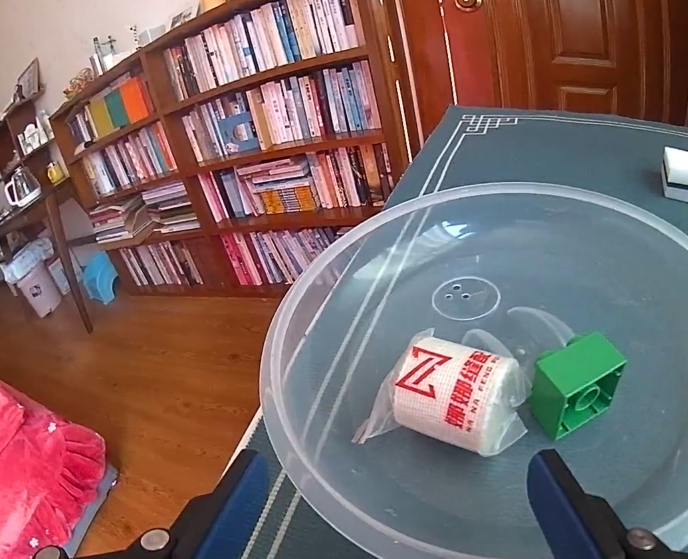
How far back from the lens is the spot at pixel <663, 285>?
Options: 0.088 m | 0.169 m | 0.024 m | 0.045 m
0.169 m
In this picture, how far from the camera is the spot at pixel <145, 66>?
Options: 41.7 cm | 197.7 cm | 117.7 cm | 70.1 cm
117.7 cm
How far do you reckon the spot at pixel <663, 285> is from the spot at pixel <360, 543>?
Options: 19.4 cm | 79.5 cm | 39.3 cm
19.4 cm
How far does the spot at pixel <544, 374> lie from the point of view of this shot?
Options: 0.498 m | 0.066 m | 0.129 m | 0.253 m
0.129 m
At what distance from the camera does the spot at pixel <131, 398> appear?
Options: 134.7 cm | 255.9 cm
134.7 cm
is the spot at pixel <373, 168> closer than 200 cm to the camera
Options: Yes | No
Yes
